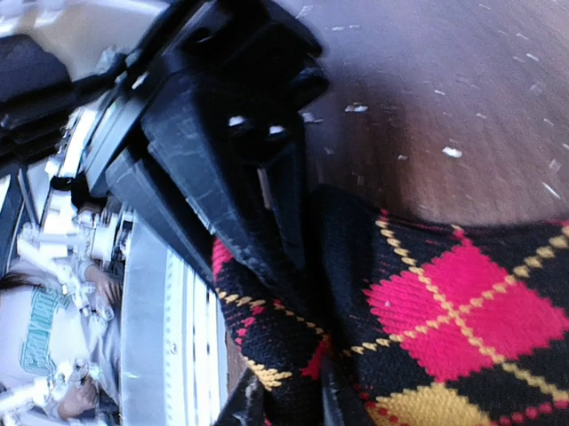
I'm trying to tell which is farther from the camera, the surface at <372, 211> or the surface at <275, 357>. Answer in JSON. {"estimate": "surface at <372, 211>"}
I'm trying to tell which is farther from the camera, the surface at <444, 368> or the surface at <253, 198>. Answer in JSON. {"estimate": "surface at <253, 198>"}
I'm trying to tell which is farther from the camera, the surface at <456, 68> or the surface at <486, 281>. Answer in JSON. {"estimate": "surface at <456, 68>"}
